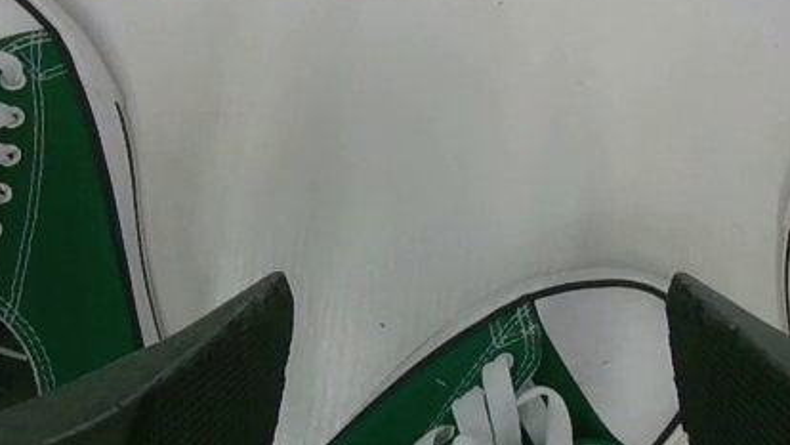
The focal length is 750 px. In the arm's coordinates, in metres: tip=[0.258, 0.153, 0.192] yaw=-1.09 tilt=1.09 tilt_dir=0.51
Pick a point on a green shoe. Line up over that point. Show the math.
Green shoe: pixel (6, 193)
Spot straight below the gripper: (499, 324)
Gap right in the image ~ -0.195 m
Gap up in the image ~ 0.052 m
Image right, in the arm's axes = (cos(yaw), sin(yaw)) = (cos(-1.09), sin(-1.09)) = (0.462, -0.887)
Image up, in the arm's axes = (-sin(yaw), cos(yaw)) = (0.887, 0.462)
Move = gap right * image right + gap up * image up = -0.195 * (0.462, -0.887) + 0.052 * (0.887, 0.462) = (-0.044, 0.197) m
Target = tip + move = (0.258, 0.153) + (-0.044, 0.197) = (0.214, 0.350) m
Distance to move = sqrt((-0.044)**2 + 0.197**2) = 0.202 m
Already lined up (within 0.02 m)? 0.202 >= 0.02, so no
